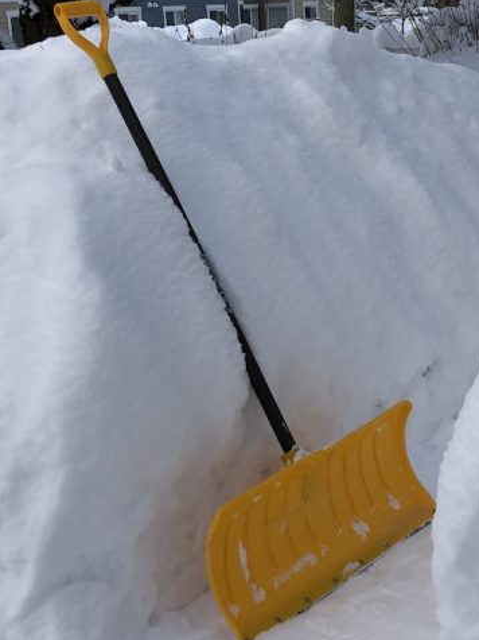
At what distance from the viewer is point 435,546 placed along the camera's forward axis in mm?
2204

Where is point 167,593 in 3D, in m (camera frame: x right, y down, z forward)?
(-0.21, 0.81, 3.16)

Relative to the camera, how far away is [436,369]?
3.87 meters

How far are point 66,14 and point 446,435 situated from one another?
2.04 meters

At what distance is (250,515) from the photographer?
3127 millimetres

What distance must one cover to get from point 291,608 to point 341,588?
0.20 metres

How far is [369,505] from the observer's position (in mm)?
3456

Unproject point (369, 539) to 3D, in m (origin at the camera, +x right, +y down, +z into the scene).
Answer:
(0.42, 0.70, 3.39)

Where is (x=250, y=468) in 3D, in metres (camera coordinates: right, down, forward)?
(0.04, 0.49, 3.49)

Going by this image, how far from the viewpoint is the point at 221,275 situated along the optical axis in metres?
3.50

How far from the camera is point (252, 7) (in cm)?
4757

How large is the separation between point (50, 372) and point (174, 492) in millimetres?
532

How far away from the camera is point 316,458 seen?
3.30 m

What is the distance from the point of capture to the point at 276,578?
10.4 ft

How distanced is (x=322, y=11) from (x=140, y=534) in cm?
3567

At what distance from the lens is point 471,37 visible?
9.44 meters

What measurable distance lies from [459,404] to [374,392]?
1.16ft
